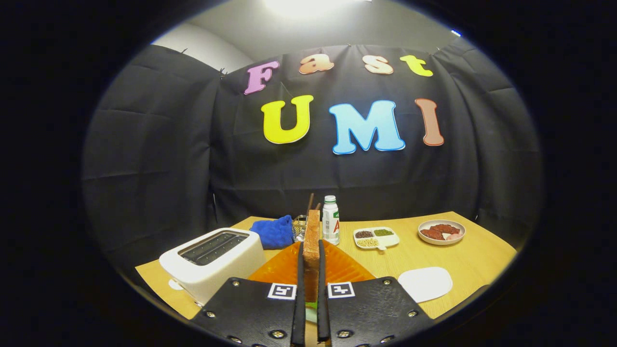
what depth is the white toaster at pixel x=212, y=260 at
I need it in centimeters. Answer in JSON. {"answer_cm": 18.6}
please estimate depth for the white bottle at pixel x=330, y=219
I need it in centimeters. Answer in JSON. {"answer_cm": 49.4}
What is the depth value of the spot at pixel x=314, y=152? I need it in centimeters. Answer in JSON. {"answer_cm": 75.8}
The spot at pixel x=390, y=77 further away than the orange plate at pixel x=276, y=270? Answer in JSON. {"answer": true}
What distance separates the blue cloth at pixel x=274, y=231 from the camera? I need it in centimeters. Answer in JSON. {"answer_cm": 53.6}
